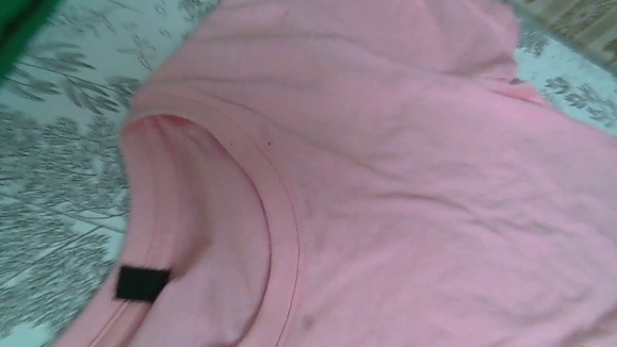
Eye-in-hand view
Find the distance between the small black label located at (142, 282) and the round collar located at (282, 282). about 6.8cm
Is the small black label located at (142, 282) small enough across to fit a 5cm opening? yes
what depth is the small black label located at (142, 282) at about 19.6cm
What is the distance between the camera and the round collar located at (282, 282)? about 22.2cm
